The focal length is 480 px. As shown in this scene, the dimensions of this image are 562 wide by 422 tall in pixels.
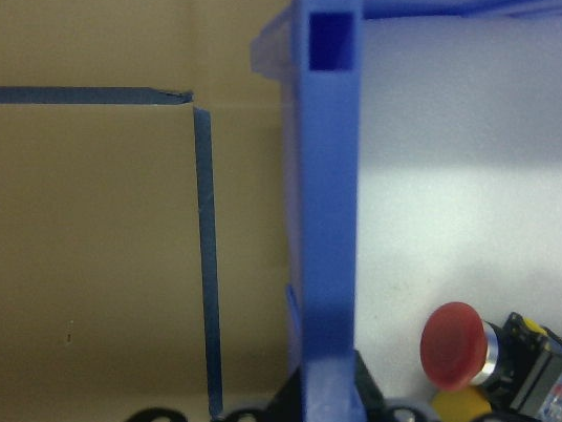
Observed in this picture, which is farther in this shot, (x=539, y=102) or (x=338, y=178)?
(x=539, y=102)

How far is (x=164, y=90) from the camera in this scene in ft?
0.960

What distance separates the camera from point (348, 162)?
101 millimetres

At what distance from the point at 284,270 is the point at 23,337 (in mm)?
179

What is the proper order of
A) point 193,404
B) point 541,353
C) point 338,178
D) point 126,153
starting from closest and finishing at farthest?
point 338,178, point 541,353, point 126,153, point 193,404

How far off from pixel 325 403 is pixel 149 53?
0.777 feet

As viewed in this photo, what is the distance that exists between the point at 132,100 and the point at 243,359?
188 millimetres

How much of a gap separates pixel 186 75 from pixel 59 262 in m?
0.145

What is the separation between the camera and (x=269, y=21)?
0.934 ft

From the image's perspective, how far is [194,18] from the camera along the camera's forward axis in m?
0.283

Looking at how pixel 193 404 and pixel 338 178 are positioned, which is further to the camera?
pixel 193 404

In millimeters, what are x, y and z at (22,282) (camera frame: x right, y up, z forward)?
(-166, -46, 318)

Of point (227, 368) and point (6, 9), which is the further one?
point (227, 368)

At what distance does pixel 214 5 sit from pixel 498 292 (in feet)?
0.814

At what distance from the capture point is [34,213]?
0.307 m

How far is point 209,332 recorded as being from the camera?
1.098 feet

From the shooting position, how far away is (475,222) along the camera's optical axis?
0.959 ft

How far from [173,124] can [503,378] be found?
242 mm

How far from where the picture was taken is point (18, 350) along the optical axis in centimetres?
33.0

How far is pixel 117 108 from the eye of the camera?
294 millimetres

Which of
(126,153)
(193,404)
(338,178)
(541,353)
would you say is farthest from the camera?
(193,404)

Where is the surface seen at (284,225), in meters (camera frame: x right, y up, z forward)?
(0.002, -0.009, 0.319)

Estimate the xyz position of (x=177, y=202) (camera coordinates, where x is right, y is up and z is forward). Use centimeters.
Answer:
(-6.6, 0.6, 31.1)
